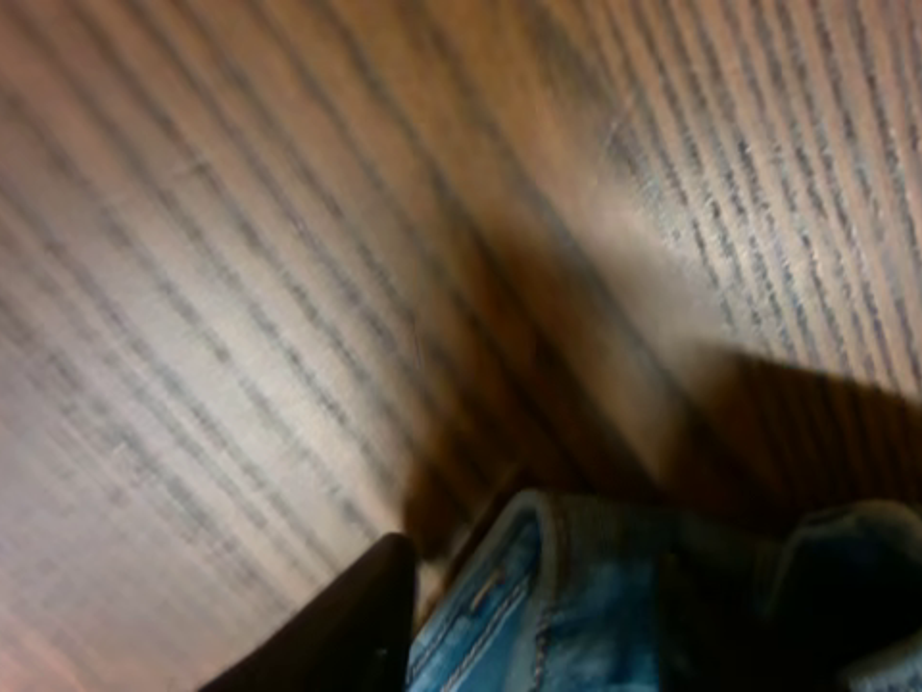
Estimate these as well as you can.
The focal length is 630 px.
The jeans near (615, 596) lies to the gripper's right.
